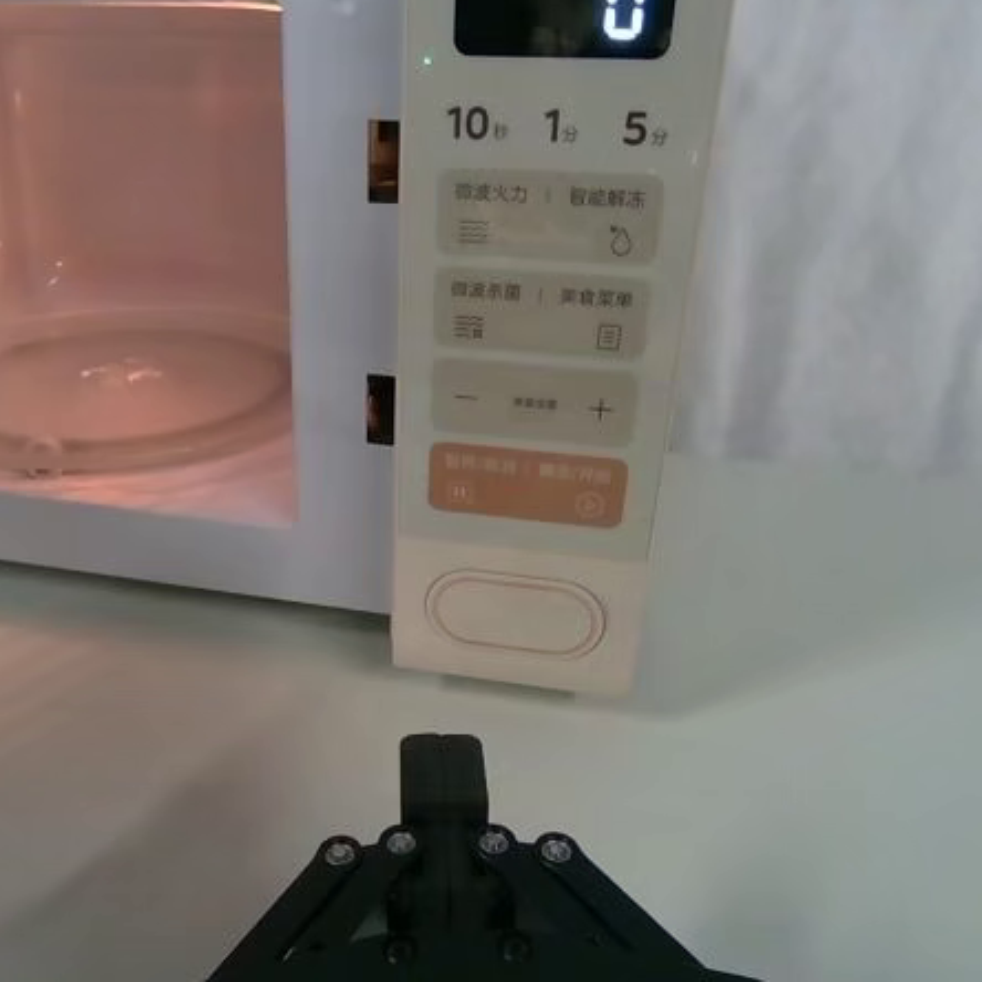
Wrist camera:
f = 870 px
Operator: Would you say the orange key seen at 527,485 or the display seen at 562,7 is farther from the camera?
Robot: orange key
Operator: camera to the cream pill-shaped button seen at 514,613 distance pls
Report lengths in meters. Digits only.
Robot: 0.276
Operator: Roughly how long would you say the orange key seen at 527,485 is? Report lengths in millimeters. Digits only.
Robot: 57
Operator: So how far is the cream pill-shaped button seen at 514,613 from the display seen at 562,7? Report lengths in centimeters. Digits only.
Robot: 17.2
